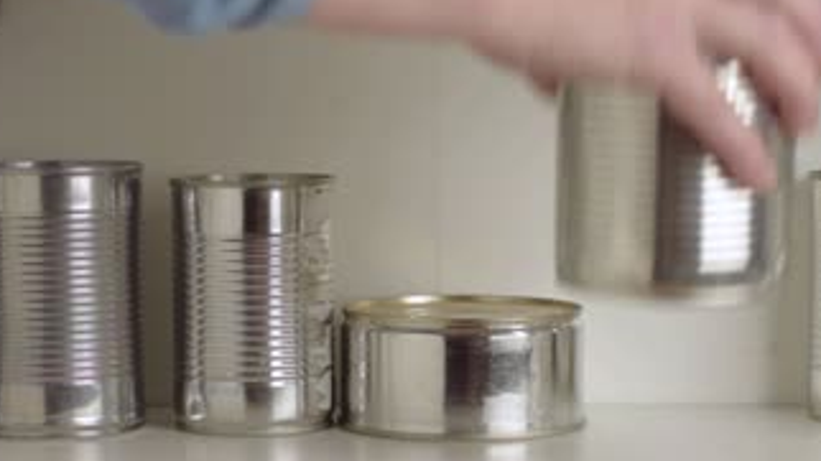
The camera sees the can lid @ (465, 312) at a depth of 1.35 m.
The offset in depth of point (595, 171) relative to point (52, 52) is -0.31 m.
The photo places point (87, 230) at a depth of 1.29 m.
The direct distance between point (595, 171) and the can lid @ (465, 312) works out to 0.29 m.
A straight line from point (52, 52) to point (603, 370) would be 0.27 m long.
